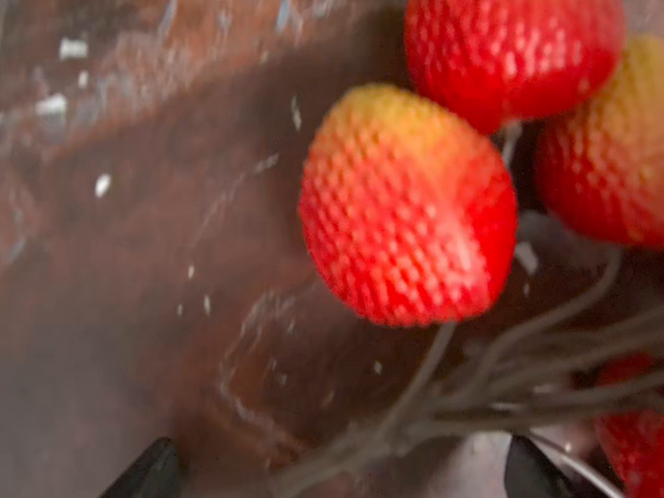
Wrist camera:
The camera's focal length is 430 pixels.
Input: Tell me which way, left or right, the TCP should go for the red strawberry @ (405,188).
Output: right
